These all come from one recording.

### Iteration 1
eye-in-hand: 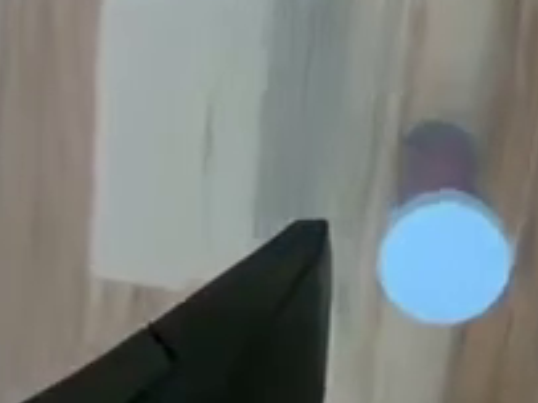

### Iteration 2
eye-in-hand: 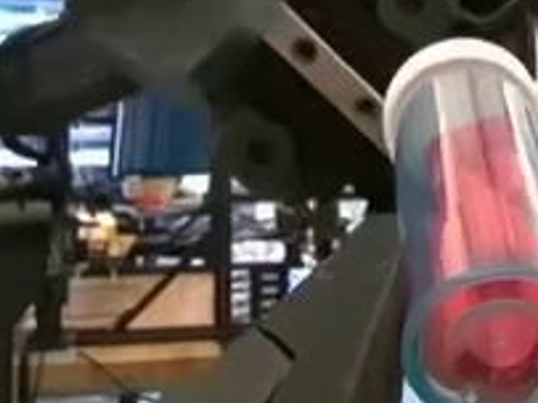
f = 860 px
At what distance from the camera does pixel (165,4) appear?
19 cm.
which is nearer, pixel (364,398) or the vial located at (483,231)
Pixel (364,398).
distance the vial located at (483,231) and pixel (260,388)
4 cm.
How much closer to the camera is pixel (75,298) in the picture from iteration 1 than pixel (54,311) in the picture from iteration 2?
174 cm.
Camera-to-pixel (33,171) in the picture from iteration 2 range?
53 cm.
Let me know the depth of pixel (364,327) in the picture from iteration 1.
25 cm.
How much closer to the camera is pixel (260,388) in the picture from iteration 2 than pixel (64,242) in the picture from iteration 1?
18 cm.
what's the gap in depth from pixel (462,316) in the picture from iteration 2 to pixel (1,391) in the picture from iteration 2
45 cm.
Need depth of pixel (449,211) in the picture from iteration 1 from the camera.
16 cm.
